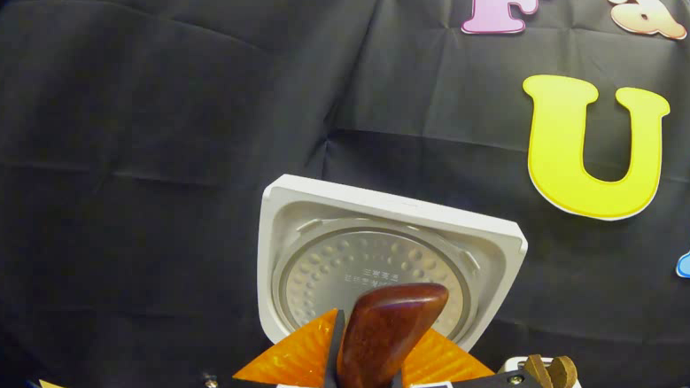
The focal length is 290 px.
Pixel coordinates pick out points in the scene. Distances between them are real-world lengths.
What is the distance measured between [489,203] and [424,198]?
0.15m

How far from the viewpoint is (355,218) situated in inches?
8.67

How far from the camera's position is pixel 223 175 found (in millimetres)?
734

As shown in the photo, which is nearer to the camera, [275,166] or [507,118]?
[507,118]

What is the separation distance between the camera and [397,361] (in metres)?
0.08

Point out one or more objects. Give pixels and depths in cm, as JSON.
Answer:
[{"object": "spoon", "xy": [378, 360], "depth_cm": 7.4}]

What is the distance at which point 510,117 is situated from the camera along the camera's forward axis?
1.822 ft

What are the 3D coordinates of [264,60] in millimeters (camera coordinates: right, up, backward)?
(-234, 426, -713)

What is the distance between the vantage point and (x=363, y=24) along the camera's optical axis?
80.4 centimetres

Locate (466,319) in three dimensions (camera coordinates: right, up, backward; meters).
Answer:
(0.107, -0.128, -0.218)

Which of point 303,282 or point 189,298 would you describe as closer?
point 303,282

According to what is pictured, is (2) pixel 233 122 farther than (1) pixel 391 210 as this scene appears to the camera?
Yes

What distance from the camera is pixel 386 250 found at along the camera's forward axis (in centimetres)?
22.4

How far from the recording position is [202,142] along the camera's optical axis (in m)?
0.68

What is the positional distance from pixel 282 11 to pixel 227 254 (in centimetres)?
84.7

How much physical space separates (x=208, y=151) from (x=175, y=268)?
38.8cm

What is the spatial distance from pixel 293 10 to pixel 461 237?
2.890 feet

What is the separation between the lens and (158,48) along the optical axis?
0.54 metres
